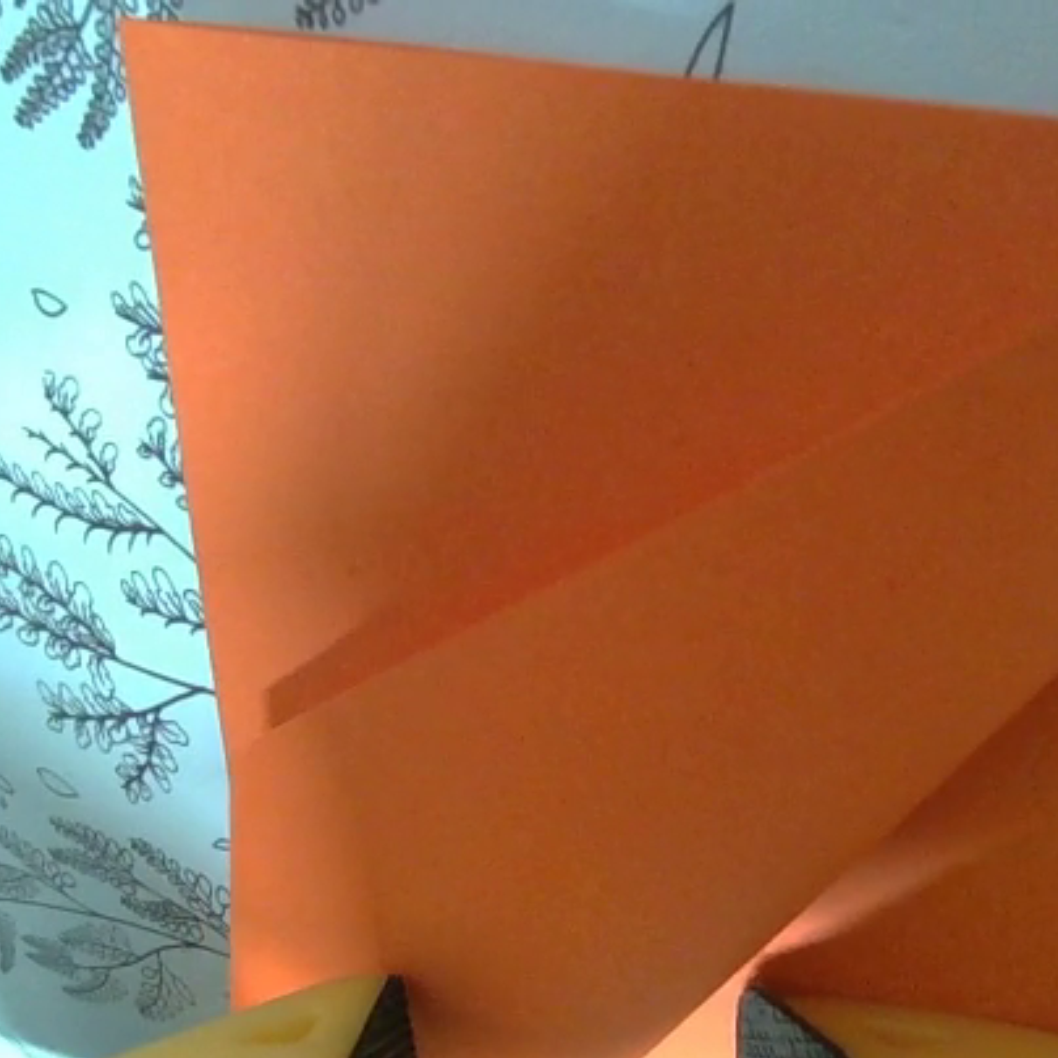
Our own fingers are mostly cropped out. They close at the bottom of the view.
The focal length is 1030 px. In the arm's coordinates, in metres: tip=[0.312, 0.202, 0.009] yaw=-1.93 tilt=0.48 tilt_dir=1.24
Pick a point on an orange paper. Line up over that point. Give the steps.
Orange paper: at (695, 464)
Going straight down, the gripper lands at: (607, 1017)
Error right in the image ≈ 0.007 m
Error up in the image ≈ 0.053 m
Image right, in the arm's axes = (cos(yaw), sin(yaw)) = (cos(-1.93), sin(-1.93)) = (-0.352, -0.936)
Image up, in the arm's axes = (-sin(yaw), cos(yaw)) = (0.936, -0.352)
Move = error right × image right + error up × image up = 0.007 × (-0.352, -0.936) + 0.053 × (0.936, -0.352) = (0.047, -0.025) m
New position = tip + move = (0.312, 0.202) + (0.047, -0.025) = (0.359, 0.177) m
Length of the move = √(0.047² + (-0.025)²) = 0.053 m
Lined up before the move (within 0.02 m)? 0.053 ≥ 0.02, so no
